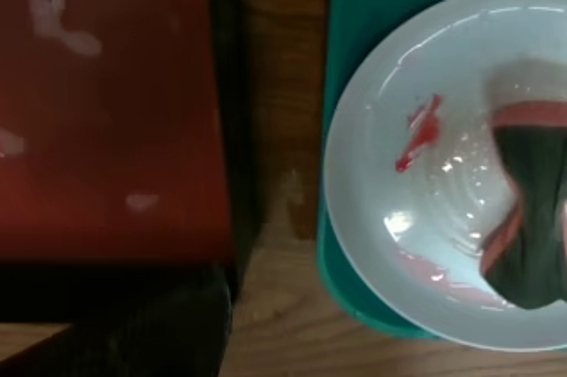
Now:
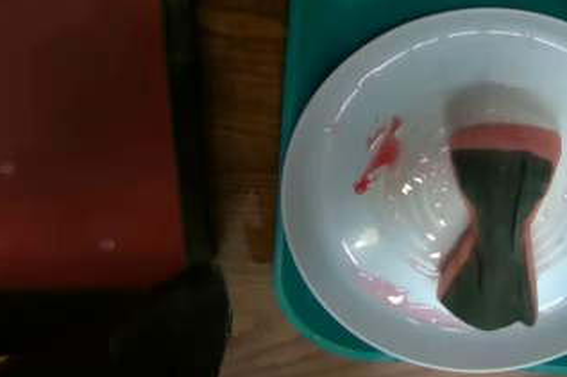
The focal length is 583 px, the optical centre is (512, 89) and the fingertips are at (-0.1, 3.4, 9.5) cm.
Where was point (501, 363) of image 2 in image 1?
[541, 343]
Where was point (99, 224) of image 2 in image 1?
[147, 198]
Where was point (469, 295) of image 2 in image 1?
[512, 274]
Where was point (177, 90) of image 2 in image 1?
[222, 67]
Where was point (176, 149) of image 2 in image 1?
[221, 126]
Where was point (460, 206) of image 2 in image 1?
[502, 185]
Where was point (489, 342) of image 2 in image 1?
[529, 321]
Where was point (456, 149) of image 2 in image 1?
[498, 127]
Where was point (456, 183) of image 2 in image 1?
[498, 161]
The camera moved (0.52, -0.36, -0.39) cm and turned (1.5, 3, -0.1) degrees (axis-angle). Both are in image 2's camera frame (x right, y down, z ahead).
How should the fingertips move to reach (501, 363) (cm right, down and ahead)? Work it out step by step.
Match in image 1: (541, 343)
Lens distortion: small
Without the rotation = (541, 343) rotated by (-1.5, -3, 0.1) degrees = (510, 361)
Disparity in x = 510 - 501 = 9 px, too small to triangulate
Depth ≈ 29.7 cm
Right of the camera = (x - centre x) × depth / focal length = (501 - 512) × 29.7 / 583 = -0.6 cm
Down from the camera = (y - centre y) × depth / focal length = (363 - 89) × 29.7 / 583 = 14.0 cm
Offset = (right, down, depth) - fingertips = (-0.6, 14.0, 29.7) - (-0.1, 3.4, 9.5) = (-0.5, 10.6, 20.2) cm
Between the fingers? no
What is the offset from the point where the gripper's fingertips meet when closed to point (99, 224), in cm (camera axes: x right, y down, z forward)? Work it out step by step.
Match in image 1: (147, 198)
Lens distortion: small
Without the rotation = (147, 198) rotated by (-1.5, -3, 0.1) degrees = (101, 217)
Disparity in y = 217 - 224 = -7 px, too small to triangulate
Depth ≈ 27.4 cm
Right of the camera ≈ -19.7 cm
Down from the camera ≈ 6.4 cm
Offset = (right, down, depth) - fingertips = (-19.7, 6.4, 27.4) - (-0.1, 3.4, 9.5) = (-19.6, 3.0, 17.9) cm
Between the fingers? no
